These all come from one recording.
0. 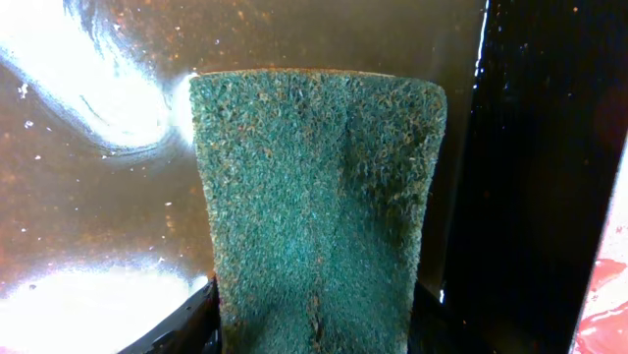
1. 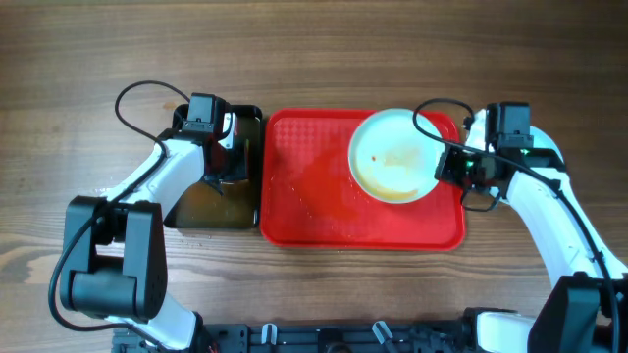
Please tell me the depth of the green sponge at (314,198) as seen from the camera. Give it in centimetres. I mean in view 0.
6.6 cm
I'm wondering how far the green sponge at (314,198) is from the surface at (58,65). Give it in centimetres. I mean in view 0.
7.3 cm
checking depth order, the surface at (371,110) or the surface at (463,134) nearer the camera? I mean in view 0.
the surface at (371,110)
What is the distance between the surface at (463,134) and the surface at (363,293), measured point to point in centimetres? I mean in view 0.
5.9 cm
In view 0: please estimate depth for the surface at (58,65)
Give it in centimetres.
7.9 cm
